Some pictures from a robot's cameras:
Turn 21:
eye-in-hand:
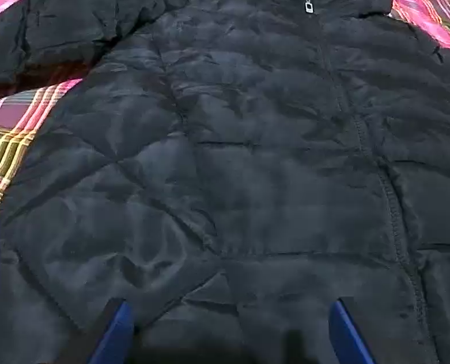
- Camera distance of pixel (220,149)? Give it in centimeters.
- 24.2 centimetres
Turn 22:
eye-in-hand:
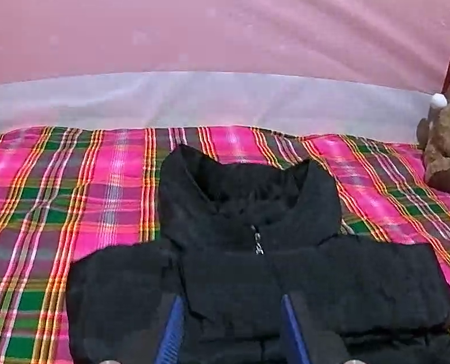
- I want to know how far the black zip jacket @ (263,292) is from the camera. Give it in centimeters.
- 37.8 centimetres
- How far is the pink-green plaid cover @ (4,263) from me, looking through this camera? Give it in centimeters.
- 45.1 centimetres
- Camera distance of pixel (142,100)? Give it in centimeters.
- 88.6 centimetres
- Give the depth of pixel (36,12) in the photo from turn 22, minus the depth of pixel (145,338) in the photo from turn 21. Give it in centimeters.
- 57.7 centimetres
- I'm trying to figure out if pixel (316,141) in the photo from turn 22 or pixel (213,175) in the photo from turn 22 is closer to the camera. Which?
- pixel (213,175) in the photo from turn 22
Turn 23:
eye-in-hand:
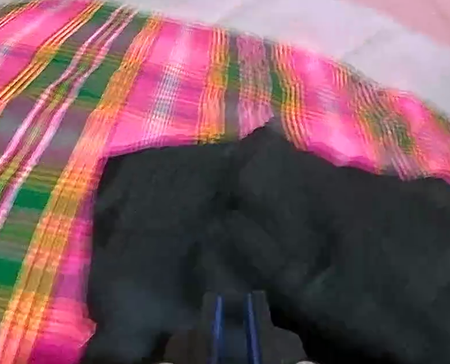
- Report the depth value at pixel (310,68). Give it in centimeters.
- 70.0 centimetres
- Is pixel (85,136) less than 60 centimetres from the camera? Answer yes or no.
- yes
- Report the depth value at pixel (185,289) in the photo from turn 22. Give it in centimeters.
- 38.9 centimetres
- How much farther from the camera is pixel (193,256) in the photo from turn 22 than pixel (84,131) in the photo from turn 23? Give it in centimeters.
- 7.1 centimetres
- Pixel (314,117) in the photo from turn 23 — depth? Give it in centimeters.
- 55.3 centimetres
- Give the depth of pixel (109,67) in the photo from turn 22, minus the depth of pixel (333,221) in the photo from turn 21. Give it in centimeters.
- 62.6 centimetres
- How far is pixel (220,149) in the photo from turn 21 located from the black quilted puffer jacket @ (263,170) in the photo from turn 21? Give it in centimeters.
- 3.3 centimetres
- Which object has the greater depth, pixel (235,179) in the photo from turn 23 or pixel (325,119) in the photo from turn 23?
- pixel (325,119) in the photo from turn 23
